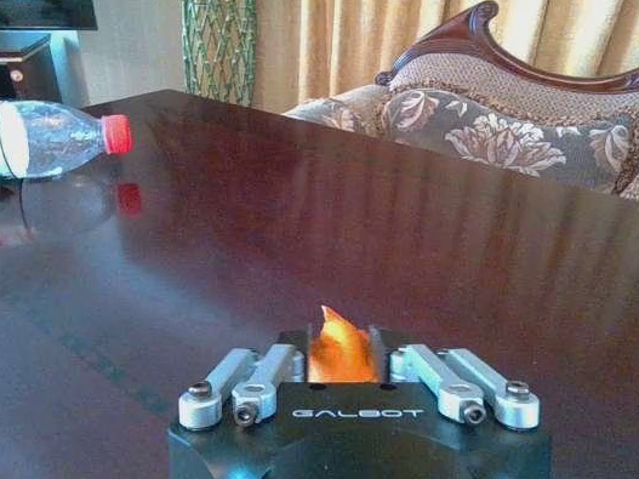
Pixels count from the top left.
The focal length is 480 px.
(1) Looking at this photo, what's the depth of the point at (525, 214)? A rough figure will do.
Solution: ~0.37 metres.
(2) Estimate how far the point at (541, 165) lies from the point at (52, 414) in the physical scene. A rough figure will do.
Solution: ~1.30 metres.
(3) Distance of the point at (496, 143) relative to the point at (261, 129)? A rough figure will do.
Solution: ~0.97 metres.
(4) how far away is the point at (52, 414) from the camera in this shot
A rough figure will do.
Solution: ~0.20 metres.
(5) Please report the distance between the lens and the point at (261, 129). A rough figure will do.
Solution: ~0.52 metres.
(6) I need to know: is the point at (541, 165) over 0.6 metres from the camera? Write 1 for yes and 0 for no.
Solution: 1
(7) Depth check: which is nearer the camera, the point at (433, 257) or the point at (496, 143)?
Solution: The point at (433, 257).
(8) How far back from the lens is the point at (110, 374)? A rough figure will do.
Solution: ~0.22 metres.
